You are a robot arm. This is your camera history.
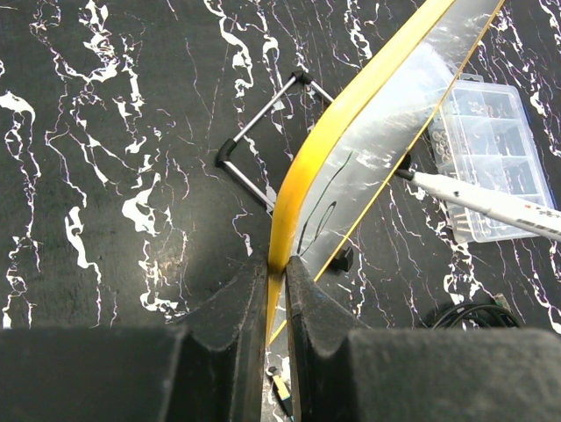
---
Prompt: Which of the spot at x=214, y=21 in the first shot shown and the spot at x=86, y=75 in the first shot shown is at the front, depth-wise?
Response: The spot at x=86, y=75 in the first shot shown is nearer the lens.

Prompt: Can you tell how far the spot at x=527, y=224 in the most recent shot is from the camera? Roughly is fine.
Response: 131 millimetres.

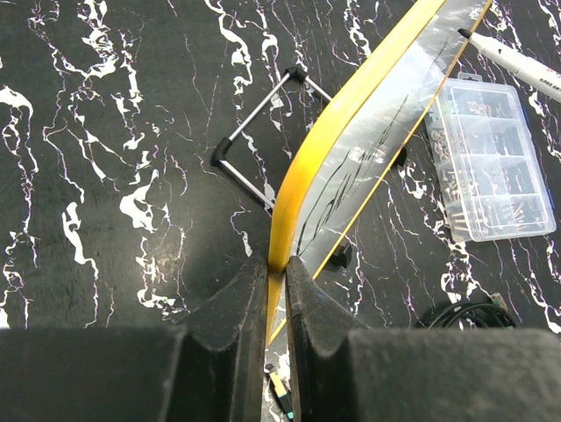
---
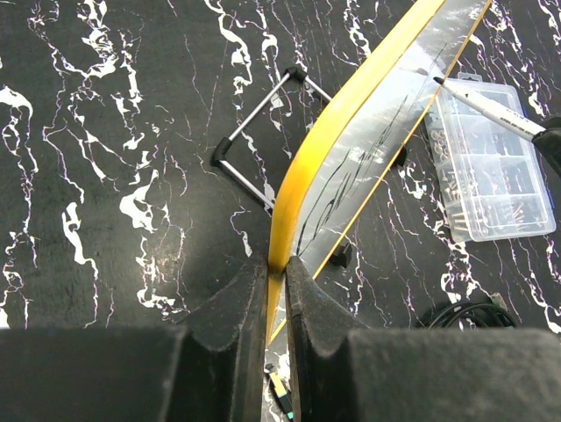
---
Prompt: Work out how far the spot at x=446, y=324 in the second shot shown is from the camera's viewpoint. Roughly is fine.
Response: 410 millimetres from the camera.

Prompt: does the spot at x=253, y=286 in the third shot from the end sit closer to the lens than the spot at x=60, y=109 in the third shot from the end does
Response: yes

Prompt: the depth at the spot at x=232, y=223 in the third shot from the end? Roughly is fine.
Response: The spot at x=232, y=223 in the third shot from the end sits about 362 millimetres away.

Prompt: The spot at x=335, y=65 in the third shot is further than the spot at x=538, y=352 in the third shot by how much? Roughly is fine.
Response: Estimated 427 millimetres.

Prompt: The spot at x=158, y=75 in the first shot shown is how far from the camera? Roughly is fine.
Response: 374 millimetres, roughly.

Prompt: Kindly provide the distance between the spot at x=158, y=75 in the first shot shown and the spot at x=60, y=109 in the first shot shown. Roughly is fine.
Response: Roughly 96 millimetres.

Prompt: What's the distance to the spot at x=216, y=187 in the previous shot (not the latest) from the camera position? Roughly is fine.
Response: Its depth is about 365 millimetres.

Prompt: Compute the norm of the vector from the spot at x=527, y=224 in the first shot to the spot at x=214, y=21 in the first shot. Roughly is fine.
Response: Best guess: 388 millimetres.

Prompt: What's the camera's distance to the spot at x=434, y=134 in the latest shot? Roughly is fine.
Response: 473 millimetres from the camera.

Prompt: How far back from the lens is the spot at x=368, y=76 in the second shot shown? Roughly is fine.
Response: Roughly 91 millimetres from the viewpoint.

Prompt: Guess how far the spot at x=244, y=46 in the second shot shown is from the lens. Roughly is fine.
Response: Roughly 418 millimetres.

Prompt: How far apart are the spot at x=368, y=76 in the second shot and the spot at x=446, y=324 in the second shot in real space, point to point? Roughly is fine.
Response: The distance is about 390 millimetres.

